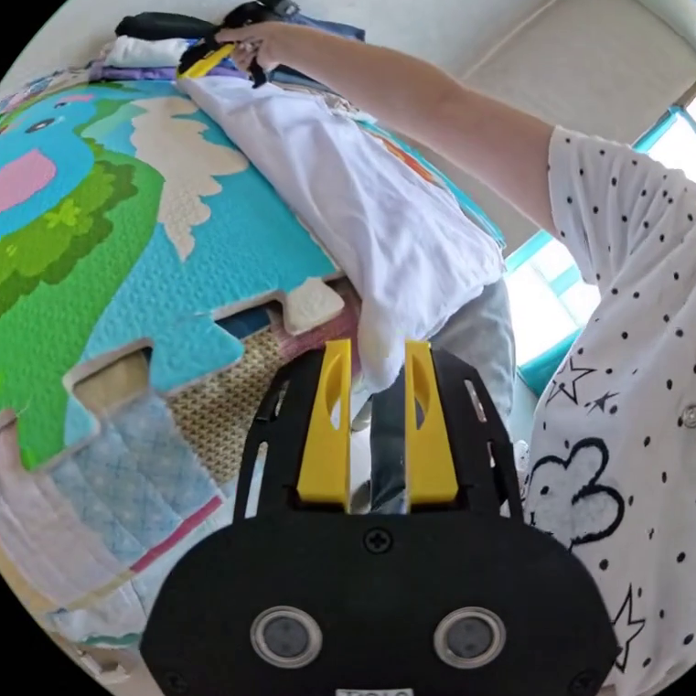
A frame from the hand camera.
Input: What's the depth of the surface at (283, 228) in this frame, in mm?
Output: 188 mm
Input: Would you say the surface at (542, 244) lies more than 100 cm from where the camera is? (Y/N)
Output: Y
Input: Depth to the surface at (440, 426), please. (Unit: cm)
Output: 8 cm
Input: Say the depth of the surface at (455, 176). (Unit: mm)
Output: 1436 mm
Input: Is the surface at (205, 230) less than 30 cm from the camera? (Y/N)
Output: Y
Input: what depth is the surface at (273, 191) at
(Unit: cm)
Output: 21 cm
